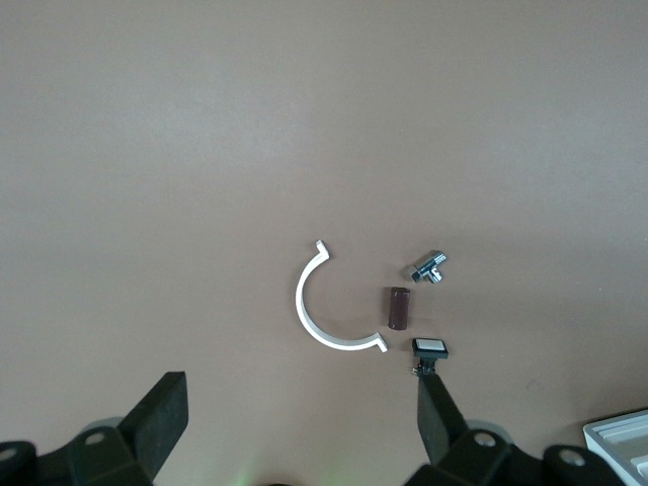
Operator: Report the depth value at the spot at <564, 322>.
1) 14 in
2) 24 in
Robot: 2
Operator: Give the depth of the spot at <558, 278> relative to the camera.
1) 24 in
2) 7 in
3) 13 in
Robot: 1
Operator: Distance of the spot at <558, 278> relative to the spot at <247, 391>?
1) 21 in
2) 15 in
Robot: 1
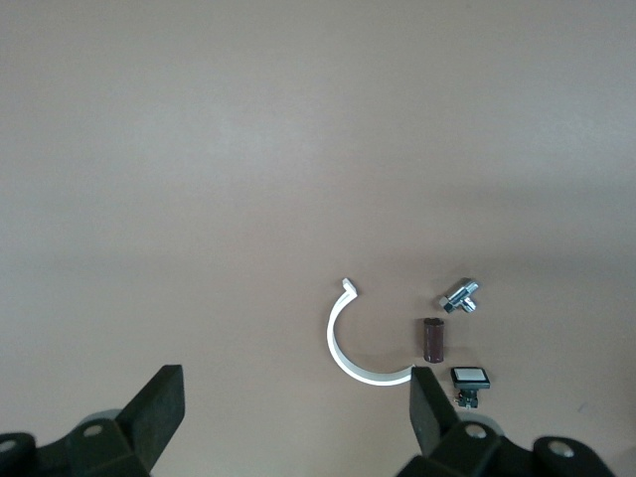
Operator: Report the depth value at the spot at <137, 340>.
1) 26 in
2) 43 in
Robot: 1
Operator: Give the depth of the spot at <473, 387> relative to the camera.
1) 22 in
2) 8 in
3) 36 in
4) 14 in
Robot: 1
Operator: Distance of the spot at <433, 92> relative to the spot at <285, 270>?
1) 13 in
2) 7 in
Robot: 1
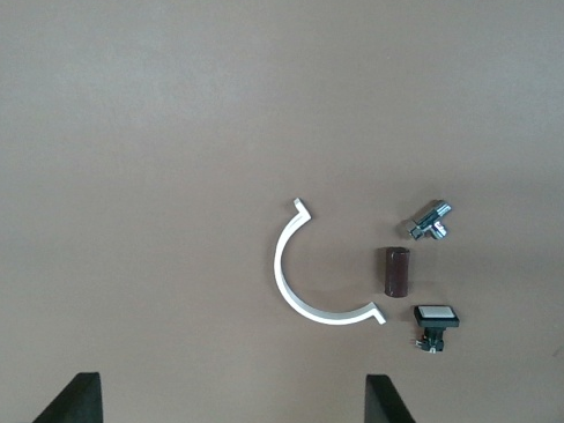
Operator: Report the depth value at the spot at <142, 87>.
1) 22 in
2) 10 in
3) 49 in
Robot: 1
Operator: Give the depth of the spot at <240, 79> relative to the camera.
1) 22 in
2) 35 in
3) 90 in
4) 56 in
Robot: 1
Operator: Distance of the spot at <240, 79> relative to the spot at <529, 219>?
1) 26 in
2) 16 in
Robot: 2
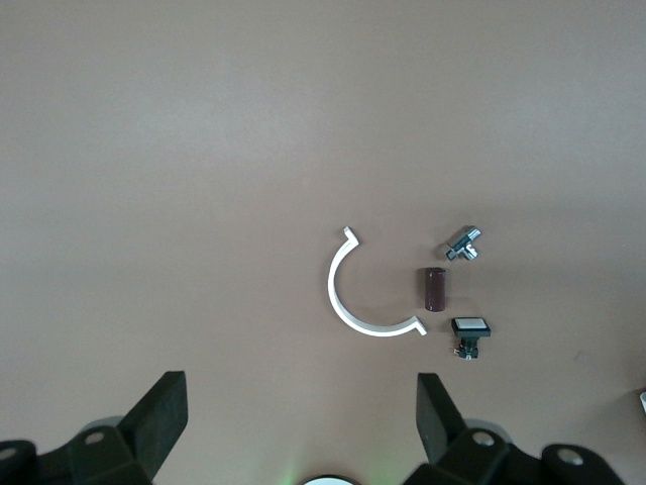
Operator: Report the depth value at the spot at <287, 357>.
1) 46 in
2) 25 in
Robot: 2
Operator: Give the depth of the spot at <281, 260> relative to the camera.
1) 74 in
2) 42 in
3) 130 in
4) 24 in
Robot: 4
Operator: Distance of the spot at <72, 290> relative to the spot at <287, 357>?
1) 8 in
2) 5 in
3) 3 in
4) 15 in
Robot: 4
